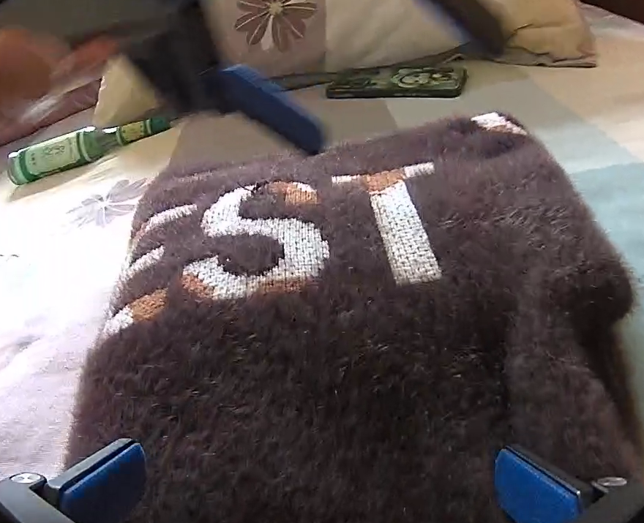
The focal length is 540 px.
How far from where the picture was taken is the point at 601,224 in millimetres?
314

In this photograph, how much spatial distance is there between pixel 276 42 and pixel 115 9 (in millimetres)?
544

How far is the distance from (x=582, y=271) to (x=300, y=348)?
10.2 cm

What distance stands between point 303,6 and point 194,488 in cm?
59.9

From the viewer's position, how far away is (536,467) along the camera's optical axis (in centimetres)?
10.6

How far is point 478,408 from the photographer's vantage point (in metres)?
0.161

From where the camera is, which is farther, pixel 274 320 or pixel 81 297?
pixel 81 297

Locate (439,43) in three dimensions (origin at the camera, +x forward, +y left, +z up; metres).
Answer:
(0.622, -0.141, 0.268)

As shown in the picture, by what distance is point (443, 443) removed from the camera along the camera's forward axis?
0.155m

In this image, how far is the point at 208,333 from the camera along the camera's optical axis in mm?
201

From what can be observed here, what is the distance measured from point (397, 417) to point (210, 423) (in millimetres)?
61

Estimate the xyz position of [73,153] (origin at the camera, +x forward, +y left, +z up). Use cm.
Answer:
(65.9, 32.2, 14.7)

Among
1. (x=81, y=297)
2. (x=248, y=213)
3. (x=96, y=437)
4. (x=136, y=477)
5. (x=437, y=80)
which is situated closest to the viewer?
(x=136, y=477)

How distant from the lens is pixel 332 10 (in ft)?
2.002

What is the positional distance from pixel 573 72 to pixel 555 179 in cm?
40.1

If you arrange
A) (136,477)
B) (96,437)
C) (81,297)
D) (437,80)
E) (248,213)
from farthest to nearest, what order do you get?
(437,80) → (81,297) → (248,213) → (96,437) → (136,477)

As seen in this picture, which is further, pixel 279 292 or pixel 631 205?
pixel 631 205

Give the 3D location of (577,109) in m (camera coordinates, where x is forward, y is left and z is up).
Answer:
(0.466, -0.238, 0.149)

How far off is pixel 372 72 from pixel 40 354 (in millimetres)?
485

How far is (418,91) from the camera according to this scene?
57.0 centimetres

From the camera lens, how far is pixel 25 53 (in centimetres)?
11.9

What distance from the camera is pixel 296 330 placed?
7.71 inches

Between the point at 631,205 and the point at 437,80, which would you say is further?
the point at 437,80
